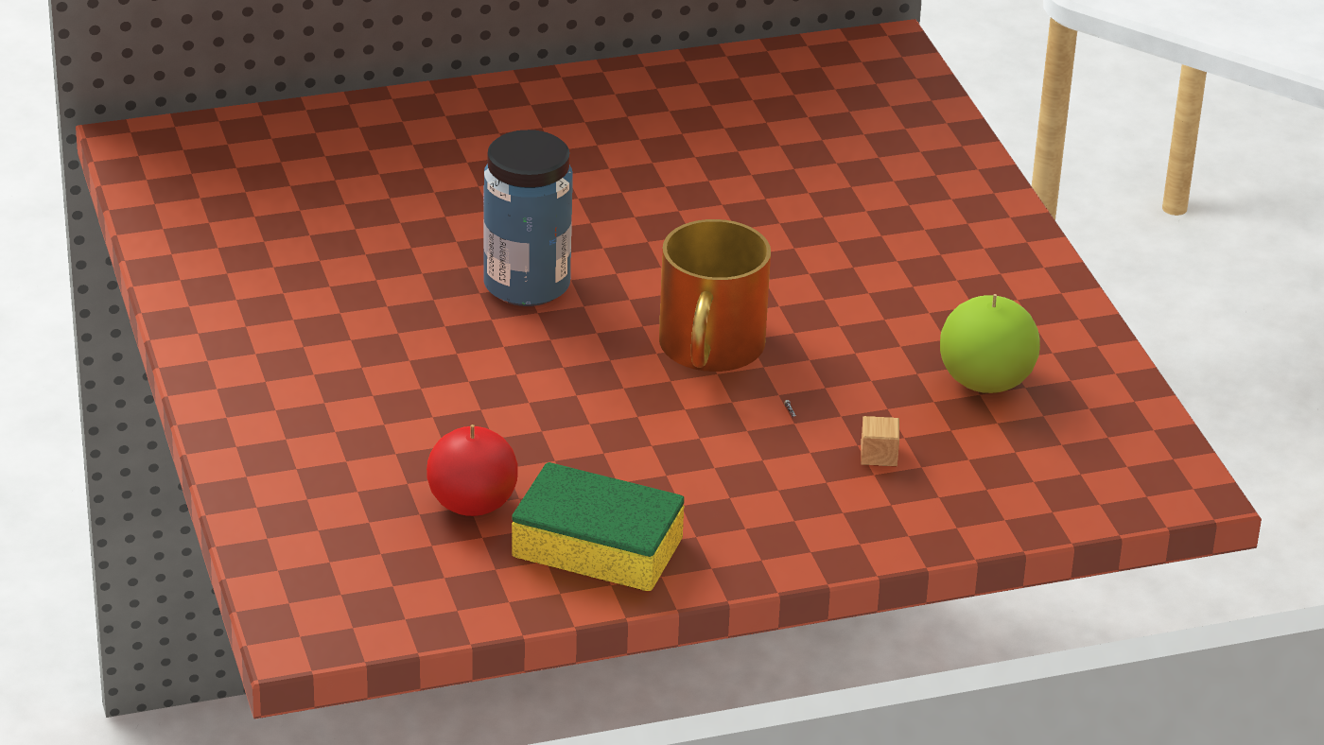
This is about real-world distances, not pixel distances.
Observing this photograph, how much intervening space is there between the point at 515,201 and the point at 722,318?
0.176 metres

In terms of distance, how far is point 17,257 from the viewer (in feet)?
12.709

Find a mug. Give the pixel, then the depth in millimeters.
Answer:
[714,295], 2607 millimeters

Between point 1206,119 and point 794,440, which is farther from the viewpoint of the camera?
point 1206,119

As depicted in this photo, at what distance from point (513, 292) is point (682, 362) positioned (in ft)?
0.471

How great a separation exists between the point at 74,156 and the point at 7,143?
1.162 m

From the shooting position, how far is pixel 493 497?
247.2cm

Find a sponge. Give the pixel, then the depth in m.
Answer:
[598,526], 2.435 m

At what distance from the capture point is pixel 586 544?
2.432 m

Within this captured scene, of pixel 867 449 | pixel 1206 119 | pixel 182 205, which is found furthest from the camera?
pixel 1206 119

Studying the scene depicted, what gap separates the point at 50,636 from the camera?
11.056 feet

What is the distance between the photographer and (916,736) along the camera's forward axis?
2.098 m

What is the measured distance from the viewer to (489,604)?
2423mm

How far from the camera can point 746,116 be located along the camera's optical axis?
2935 millimetres

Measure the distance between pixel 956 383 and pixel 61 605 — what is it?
111.4 centimetres

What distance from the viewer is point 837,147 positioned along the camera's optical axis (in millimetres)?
2901

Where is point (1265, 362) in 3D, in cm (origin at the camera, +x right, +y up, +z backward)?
(63.6, 1.0, -379.3)

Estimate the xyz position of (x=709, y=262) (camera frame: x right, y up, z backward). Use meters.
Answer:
(0.036, 0.082, -2.682)

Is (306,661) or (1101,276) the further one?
(1101,276)
